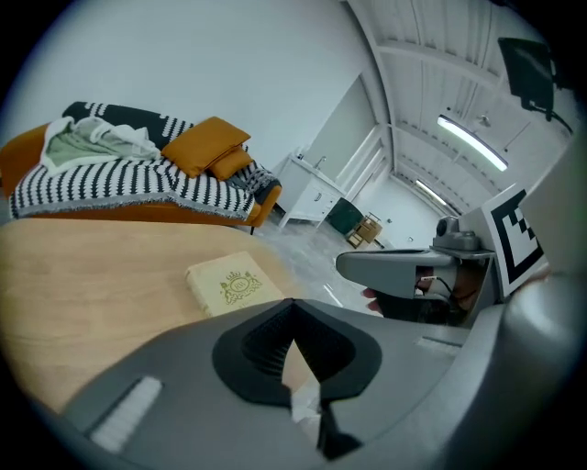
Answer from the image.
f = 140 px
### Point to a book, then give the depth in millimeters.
column 233, row 282, 263 mm

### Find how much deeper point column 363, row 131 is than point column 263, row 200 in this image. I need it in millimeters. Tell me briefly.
1296 mm, approximately.

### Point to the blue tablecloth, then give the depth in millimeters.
This photo doesn't show any blue tablecloth.

